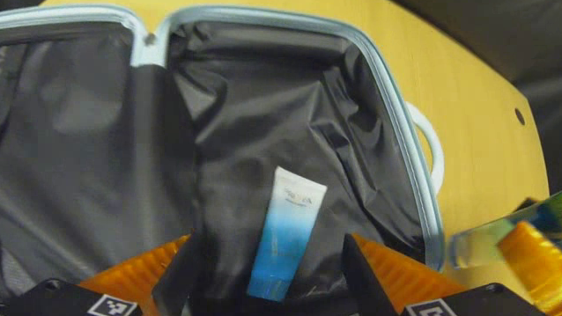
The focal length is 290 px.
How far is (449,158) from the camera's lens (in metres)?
0.37

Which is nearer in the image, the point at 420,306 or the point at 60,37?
the point at 420,306

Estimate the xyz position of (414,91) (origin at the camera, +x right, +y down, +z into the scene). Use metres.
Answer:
(0.211, -0.112, 0.395)

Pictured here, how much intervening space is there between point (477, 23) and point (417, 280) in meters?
0.67

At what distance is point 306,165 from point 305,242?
85 millimetres

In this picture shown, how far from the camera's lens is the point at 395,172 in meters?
0.25

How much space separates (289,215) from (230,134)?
0.10m

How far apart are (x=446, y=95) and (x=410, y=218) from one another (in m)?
0.32

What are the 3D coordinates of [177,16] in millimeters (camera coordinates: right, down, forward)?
(-93, -140, 207)

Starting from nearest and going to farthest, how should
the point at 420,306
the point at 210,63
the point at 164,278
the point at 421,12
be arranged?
1. the point at 420,306
2. the point at 164,278
3. the point at 210,63
4. the point at 421,12

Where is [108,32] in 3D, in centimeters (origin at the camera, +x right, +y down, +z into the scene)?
(-15.9, -12.5, 19.8)

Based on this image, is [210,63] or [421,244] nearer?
[421,244]

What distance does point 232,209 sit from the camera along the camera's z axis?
237mm

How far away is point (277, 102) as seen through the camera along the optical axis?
0.28 metres

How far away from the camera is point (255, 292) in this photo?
0.707 feet

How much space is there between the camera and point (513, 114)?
53.5 cm

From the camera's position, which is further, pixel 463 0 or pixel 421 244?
pixel 463 0

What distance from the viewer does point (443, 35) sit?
52.5cm

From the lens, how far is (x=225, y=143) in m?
0.25

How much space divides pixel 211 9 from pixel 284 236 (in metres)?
0.24

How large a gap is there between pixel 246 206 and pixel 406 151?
155 mm

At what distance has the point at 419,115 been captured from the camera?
1.203 ft

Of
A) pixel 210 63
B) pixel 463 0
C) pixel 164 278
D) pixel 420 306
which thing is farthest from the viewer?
pixel 463 0
